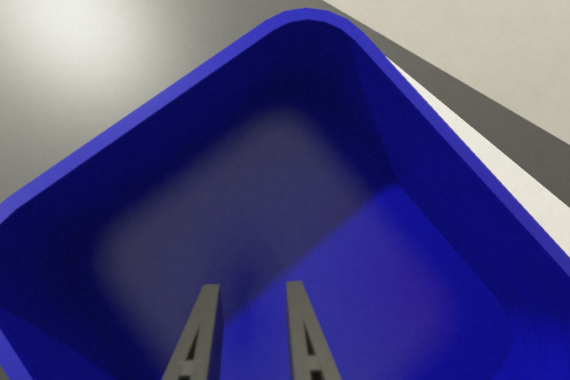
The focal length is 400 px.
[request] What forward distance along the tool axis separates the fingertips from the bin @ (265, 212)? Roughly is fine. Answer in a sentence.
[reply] The forward offset of the bin from the gripper's fingertips along the approach axis is 105 mm.
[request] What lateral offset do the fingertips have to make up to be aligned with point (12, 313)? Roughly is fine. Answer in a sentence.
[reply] The left/right displacement of point (12, 313) relative to the tool tip is 93 mm to the left.
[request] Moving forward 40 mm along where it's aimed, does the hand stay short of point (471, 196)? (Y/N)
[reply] Y.
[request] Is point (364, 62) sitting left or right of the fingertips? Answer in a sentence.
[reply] With respect to the fingers, point (364, 62) is located on the right.
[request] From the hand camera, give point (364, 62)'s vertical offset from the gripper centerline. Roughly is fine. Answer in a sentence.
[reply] Aligning the fingers with point (364, 62), as seen in the wrist camera, takes a vertical move of 44 mm up.
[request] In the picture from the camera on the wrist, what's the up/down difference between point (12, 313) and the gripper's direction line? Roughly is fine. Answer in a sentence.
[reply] The tool-frame vertical offset from the gripper line to point (12, 313) comes out to 35 mm down.
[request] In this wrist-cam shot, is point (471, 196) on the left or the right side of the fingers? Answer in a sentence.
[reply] Relative to the end effector, point (471, 196) falls on the right.
